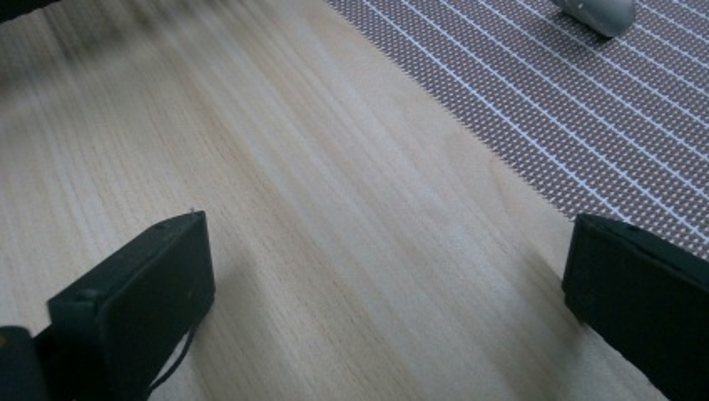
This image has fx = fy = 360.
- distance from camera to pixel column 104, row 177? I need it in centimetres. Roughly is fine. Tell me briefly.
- Measured from the camera, pixel column 104, row 177 is 11 centimetres away.
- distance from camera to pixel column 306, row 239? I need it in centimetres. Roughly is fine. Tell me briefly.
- Measured from the camera, pixel column 306, row 239 is 10 centimetres away.
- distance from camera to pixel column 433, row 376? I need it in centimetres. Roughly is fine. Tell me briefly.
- Measured from the camera, pixel column 433, row 376 is 9 centimetres away.
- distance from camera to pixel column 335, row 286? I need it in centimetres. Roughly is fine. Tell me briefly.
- Measured from the camera, pixel column 335, row 286 is 10 centimetres away.
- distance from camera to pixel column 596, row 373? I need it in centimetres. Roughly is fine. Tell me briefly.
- Measured from the camera, pixel column 596, row 373 is 9 centimetres away.
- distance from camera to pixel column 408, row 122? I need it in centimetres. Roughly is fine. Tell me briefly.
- Measured from the camera, pixel column 408, row 122 is 12 centimetres away.
